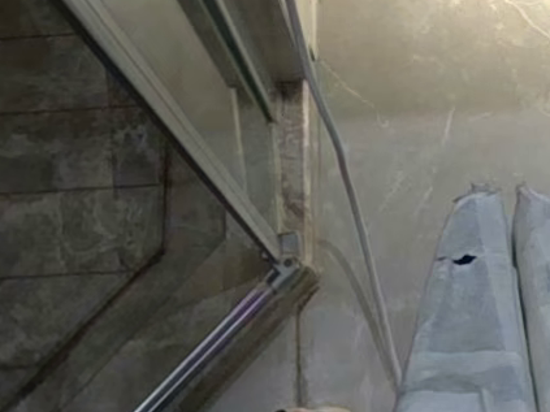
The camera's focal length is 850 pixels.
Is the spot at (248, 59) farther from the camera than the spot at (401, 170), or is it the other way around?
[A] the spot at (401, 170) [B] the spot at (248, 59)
[A]
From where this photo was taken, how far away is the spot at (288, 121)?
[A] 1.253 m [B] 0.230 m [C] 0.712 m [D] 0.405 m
[C]
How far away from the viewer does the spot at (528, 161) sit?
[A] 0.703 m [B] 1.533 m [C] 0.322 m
[A]
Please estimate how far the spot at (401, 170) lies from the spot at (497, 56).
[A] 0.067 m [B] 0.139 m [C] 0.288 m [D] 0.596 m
[B]
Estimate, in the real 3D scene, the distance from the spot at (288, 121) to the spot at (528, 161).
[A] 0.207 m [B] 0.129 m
[A]
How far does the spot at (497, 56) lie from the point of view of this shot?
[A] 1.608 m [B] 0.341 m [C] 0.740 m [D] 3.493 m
[C]
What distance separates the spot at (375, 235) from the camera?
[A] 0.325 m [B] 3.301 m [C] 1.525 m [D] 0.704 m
[D]
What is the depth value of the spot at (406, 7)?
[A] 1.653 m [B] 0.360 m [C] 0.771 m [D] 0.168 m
[C]
